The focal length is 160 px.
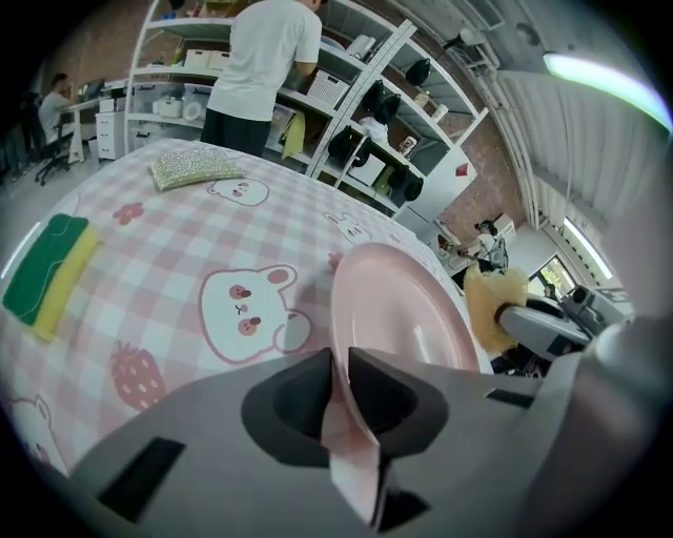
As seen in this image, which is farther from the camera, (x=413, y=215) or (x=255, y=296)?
(x=413, y=215)

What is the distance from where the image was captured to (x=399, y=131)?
54.57 inches

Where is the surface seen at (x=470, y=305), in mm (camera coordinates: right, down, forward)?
(148, 40, 141)

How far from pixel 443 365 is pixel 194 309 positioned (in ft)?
0.848

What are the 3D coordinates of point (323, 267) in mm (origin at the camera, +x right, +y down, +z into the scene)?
(-14, -2, 176)

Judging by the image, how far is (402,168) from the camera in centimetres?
121.2

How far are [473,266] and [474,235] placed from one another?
3847mm

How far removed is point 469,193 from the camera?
2010 mm

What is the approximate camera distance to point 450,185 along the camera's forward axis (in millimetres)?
1360

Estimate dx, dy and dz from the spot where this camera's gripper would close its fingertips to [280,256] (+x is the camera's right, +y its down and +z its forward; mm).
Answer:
(-63, -66, 43)

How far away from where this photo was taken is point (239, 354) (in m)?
0.086

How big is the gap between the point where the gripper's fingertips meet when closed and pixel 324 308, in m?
0.042

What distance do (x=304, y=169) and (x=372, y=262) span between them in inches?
54.87

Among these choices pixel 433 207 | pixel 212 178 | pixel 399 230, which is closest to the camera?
pixel 212 178

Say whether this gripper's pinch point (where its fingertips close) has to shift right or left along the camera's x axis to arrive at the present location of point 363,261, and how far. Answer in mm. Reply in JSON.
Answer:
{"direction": "right", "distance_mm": 22}

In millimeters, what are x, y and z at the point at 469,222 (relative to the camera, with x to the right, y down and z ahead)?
(2563, -900, 2436)

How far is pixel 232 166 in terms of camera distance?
0.184 meters

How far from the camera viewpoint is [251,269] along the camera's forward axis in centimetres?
12.9

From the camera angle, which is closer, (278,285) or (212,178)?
(278,285)

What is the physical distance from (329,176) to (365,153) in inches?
18.09

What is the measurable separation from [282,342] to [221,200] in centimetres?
17.3

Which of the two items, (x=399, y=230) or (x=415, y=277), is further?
(x=399, y=230)

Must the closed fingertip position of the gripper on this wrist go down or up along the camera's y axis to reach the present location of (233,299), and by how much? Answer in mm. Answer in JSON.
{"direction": "up", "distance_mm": 30}

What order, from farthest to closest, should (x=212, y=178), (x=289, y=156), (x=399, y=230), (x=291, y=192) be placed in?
(x=289, y=156) > (x=399, y=230) > (x=291, y=192) > (x=212, y=178)

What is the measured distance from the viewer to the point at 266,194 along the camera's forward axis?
20.6 cm

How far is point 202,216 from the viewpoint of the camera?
0.129 m

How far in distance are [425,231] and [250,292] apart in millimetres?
2387
